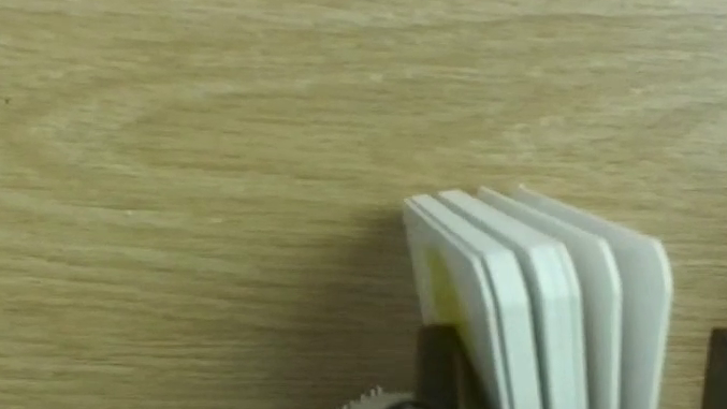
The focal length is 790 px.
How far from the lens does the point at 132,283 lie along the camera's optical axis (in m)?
0.218

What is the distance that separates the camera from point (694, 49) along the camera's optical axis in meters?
0.214

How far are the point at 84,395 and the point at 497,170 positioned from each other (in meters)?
0.129

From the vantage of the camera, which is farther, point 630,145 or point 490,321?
point 630,145

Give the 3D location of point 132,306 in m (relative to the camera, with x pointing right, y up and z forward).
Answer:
(-0.062, -0.028, 0.219)

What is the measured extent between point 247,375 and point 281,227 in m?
0.043

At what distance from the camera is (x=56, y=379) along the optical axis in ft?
0.724

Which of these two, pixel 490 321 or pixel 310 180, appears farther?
pixel 310 180

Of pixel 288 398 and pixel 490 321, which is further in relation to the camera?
pixel 288 398

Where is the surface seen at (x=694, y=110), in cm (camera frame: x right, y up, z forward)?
(9.3, 2.7, 21.6)

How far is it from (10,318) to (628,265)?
0.163m

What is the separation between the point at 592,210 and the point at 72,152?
13.9 centimetres

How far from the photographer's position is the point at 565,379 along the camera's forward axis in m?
0.134

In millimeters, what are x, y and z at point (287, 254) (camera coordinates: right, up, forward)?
(-20, -14, 218)

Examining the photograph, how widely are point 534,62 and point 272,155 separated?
7.4 centimetres

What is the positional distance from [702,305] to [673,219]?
0.093 ft

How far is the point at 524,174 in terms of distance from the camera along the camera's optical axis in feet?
0.712

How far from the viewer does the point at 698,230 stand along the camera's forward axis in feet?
0.724

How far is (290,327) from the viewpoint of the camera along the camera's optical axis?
0.724 ft

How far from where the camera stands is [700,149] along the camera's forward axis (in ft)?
0.714

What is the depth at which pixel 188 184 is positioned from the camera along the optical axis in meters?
0.215
